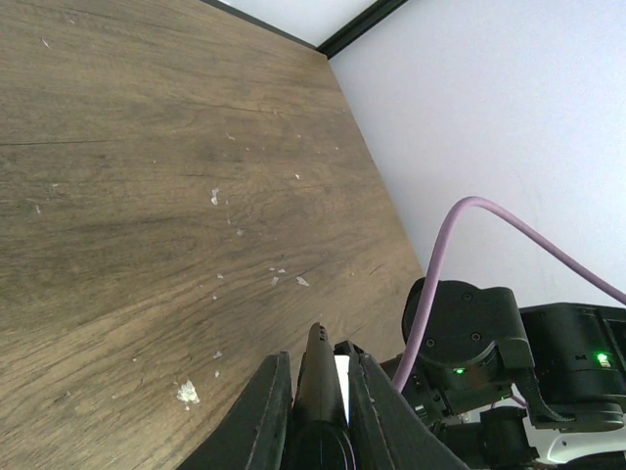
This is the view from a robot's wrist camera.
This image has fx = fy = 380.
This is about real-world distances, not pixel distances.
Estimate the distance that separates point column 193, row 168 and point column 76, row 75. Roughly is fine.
0.13 m
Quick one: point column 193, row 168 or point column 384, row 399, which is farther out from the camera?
point column 193, row 168
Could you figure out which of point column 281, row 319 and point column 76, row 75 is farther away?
point column 281, row 319
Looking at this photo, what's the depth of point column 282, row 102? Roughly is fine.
0.60 m
